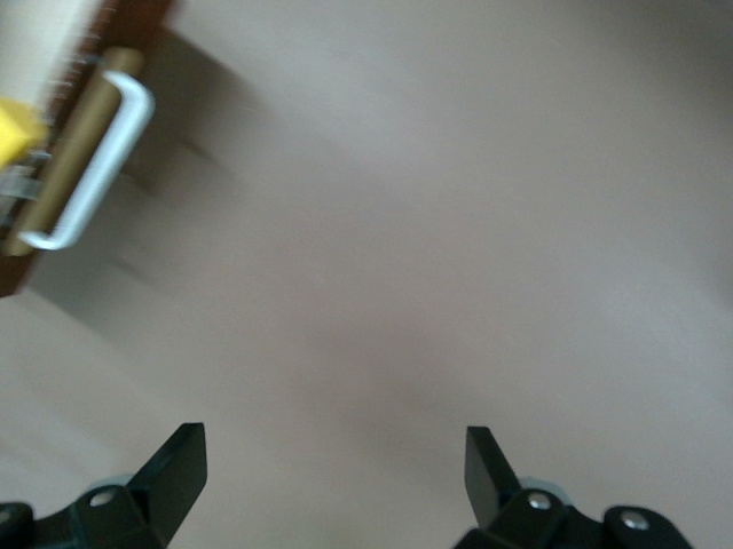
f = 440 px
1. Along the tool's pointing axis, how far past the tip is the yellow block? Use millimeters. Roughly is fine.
208 millimetres.
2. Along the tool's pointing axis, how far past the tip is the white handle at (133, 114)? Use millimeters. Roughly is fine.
212 millimetres.
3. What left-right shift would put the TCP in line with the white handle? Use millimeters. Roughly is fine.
Left by 177 millimetres.
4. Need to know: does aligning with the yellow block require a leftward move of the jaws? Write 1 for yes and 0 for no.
1
